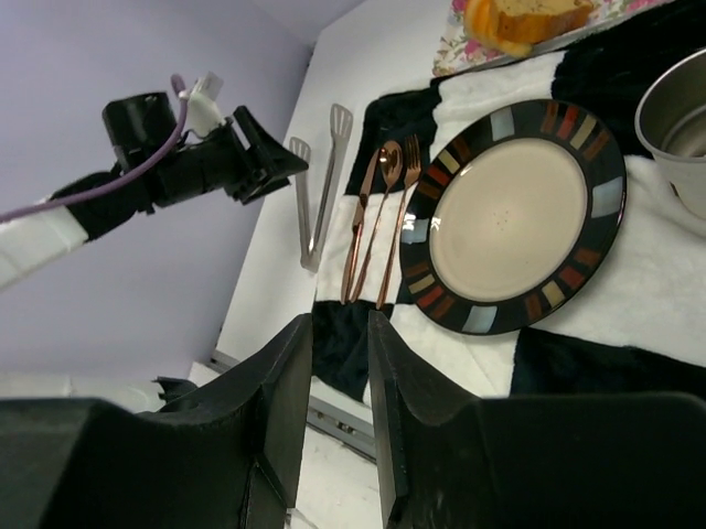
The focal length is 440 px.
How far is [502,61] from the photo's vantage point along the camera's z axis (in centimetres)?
47.6

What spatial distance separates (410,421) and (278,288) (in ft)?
2.150

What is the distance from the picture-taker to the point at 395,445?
0.066m

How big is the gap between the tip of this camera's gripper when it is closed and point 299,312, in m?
0.490

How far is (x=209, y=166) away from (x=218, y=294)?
411 mm

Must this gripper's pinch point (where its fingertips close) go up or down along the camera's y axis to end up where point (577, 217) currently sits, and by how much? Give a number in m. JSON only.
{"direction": "up", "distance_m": 0.059}

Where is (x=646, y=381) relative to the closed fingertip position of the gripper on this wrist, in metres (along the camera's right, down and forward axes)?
(0.192, 0.054, 0.127)

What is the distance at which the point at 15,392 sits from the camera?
43.5 cm

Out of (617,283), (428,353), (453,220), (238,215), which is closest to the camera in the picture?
(617,283)

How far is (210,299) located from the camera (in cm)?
86.4

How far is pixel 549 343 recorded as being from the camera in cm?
33.2

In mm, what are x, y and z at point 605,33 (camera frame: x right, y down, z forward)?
(224, -210, 386)

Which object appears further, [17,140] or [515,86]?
[17,140]

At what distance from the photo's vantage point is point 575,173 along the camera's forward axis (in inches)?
13.95

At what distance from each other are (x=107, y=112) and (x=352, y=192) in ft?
0.989

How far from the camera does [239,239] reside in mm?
899

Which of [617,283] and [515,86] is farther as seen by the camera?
[515,86]

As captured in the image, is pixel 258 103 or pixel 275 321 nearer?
pixel 275 321

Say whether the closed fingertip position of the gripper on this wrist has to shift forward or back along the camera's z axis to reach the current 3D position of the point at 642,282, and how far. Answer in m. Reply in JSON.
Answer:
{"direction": "forward", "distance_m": 0.147}

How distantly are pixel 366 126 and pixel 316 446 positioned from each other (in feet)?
1.403

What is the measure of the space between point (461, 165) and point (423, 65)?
0.743 feet

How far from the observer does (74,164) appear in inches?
28.26

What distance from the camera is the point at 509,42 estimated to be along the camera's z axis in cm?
43.8

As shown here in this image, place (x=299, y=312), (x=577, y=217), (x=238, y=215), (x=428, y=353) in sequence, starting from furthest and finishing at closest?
(x=238, y=215) > (x=299, y=312) > (x=428, y=353) > (x=577, y=217)

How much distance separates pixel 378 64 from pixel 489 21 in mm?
267

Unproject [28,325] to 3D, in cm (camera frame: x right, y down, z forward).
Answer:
(-52.0, 9.2, 68.5)

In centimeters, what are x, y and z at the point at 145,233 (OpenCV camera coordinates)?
(-38.2, -6.3, 78.8)
